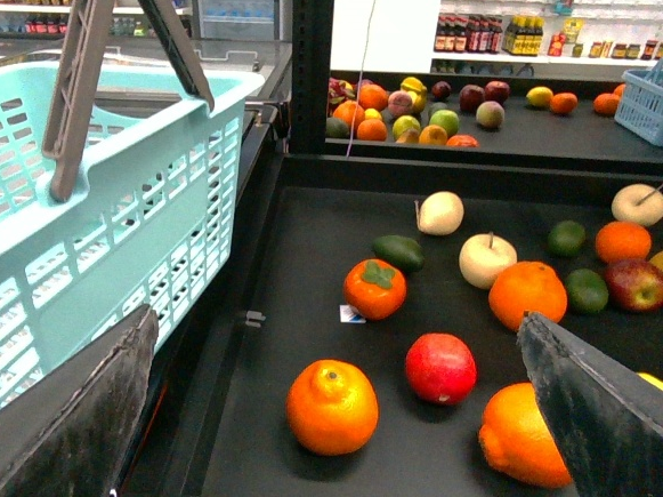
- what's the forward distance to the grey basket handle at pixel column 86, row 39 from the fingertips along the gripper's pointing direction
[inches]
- 5.8 inches
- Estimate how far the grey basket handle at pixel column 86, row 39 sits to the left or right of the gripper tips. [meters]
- Left 0.106 meters
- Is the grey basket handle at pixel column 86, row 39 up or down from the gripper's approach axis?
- Up
